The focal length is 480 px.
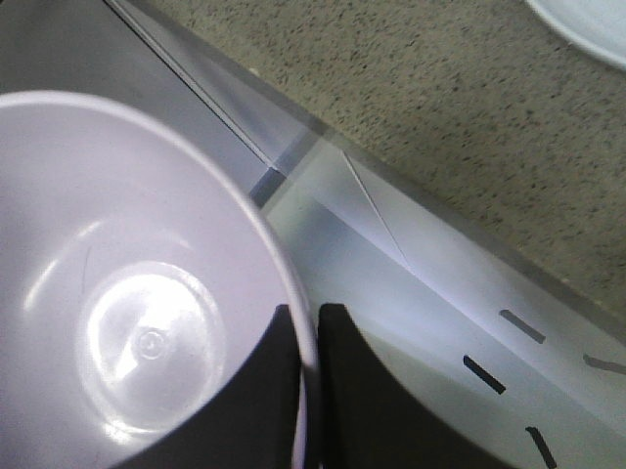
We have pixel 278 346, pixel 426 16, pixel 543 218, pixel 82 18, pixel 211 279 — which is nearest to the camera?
pixel 278 346

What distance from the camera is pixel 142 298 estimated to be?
0.157 meters

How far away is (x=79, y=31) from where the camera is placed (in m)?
0.574

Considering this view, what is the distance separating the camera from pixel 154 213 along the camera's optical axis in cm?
14.7

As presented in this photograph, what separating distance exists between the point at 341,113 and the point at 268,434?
9.36 inches

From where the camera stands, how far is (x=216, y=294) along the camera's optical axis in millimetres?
151

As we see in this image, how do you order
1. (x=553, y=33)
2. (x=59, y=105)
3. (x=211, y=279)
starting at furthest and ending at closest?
1. (x=553, y=33)
2. (x=211, y=279)
3. (x=59, y=105)

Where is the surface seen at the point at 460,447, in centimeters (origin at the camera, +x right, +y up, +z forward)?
(1.9, -3.0, 6.3)

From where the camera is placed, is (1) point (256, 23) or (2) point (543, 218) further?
(1) point (256, 23)

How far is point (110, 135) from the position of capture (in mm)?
125

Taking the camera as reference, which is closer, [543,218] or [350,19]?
[543,218]

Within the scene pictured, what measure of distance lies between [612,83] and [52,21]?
583mm

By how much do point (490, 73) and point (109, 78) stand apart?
1.727ft

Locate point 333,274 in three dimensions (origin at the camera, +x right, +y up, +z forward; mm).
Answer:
(37, -127, 1092)

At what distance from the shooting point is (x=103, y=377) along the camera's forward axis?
0.157 meters

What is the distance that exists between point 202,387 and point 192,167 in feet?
0.236

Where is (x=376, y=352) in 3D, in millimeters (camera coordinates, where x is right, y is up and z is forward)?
(127, -289, 1039)

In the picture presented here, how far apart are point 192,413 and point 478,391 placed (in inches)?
37.28

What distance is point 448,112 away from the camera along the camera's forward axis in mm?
264

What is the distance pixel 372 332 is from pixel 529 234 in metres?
0.849

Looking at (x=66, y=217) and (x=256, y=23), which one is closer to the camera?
(x=66, y=217)

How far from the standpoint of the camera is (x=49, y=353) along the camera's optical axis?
15.6cm

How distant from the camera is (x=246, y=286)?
0.460ft
